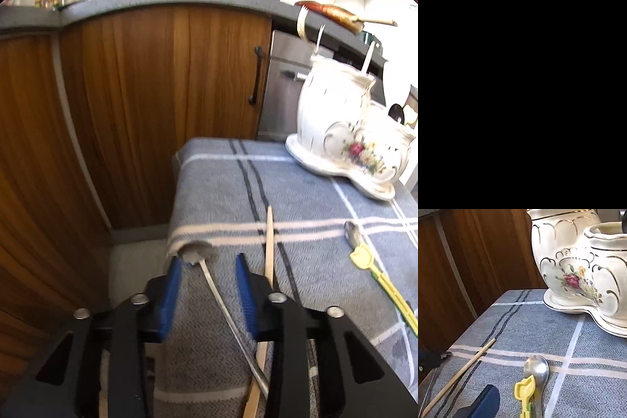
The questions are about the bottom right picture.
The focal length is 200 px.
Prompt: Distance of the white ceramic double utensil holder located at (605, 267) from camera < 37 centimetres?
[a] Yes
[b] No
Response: a

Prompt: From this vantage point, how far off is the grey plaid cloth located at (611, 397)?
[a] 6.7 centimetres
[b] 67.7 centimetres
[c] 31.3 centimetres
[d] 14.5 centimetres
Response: d

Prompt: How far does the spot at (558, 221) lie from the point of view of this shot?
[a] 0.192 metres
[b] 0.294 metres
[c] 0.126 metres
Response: a

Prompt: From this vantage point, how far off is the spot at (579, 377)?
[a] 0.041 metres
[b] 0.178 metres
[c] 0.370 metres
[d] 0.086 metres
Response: b

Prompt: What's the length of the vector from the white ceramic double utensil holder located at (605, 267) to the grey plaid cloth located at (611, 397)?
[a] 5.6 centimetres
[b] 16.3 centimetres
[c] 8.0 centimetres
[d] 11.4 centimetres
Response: d

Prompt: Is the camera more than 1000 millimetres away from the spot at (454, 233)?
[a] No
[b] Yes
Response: a

